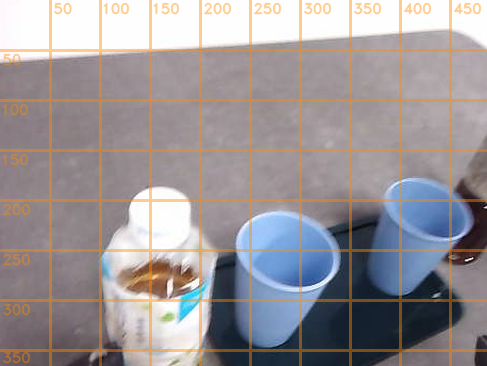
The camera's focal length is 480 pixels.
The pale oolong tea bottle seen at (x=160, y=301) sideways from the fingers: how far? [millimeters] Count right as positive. -79
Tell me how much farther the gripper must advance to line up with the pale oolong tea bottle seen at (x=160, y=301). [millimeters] 133
